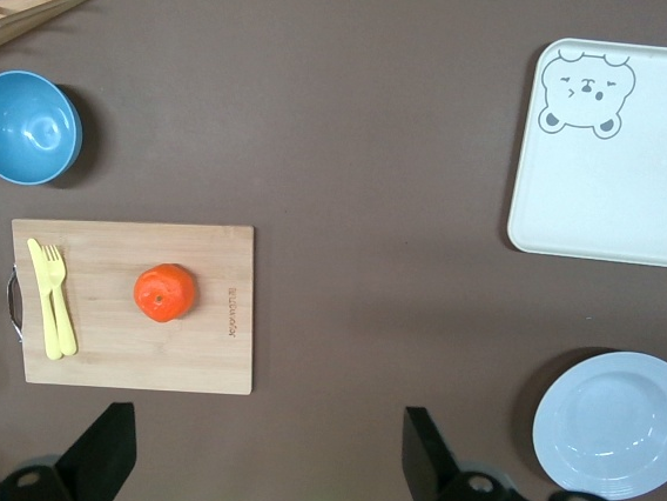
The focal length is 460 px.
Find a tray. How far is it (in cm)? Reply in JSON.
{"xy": [593, 174], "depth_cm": 58.5}
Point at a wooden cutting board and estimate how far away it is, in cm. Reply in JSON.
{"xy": [199, 351], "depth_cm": 63.7}
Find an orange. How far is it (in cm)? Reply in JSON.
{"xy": [166, 288], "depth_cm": 56.5}
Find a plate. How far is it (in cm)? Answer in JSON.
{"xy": [601, 433], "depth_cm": 63.8}
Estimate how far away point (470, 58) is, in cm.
56.7
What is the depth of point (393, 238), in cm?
61.0
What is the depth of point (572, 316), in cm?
62.0
